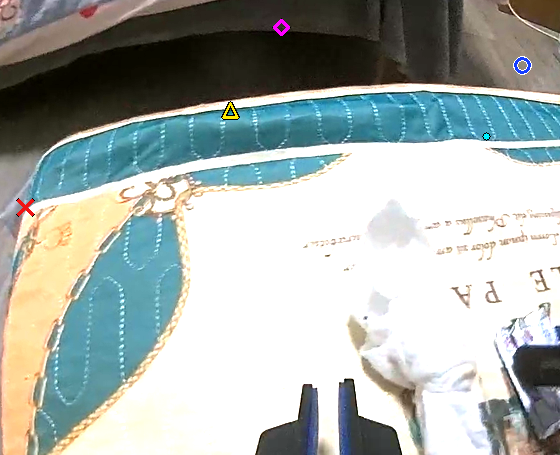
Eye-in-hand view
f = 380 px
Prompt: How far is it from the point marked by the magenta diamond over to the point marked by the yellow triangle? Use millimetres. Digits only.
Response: 347

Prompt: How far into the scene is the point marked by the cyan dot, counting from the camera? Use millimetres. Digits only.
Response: 241

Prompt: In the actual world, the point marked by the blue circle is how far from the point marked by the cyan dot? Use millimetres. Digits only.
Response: 829

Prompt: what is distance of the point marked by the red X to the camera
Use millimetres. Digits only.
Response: 222

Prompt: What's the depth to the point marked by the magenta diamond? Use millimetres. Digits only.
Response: 513

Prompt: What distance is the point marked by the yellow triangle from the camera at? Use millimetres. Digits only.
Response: 244

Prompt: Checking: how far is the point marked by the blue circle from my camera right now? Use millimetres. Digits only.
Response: 804

